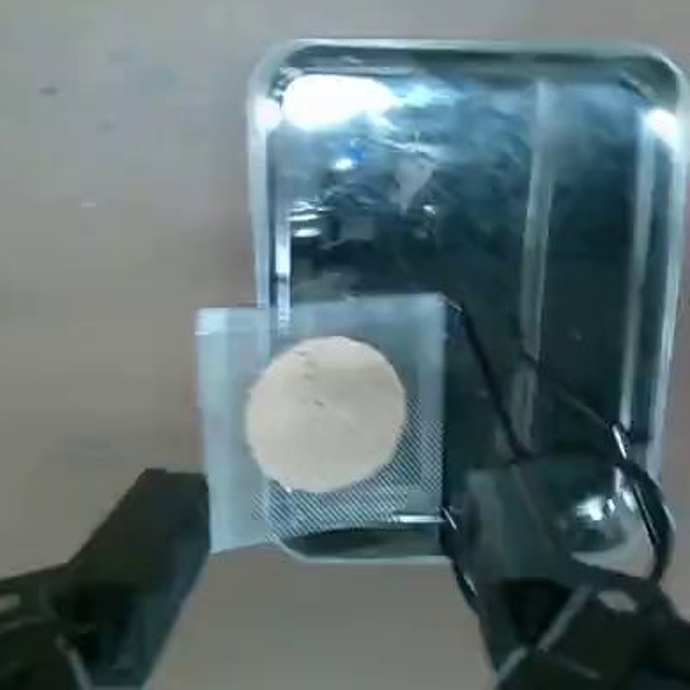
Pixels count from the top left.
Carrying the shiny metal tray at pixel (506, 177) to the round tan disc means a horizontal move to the left in the frame.
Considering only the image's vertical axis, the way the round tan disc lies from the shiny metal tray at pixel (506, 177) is down.
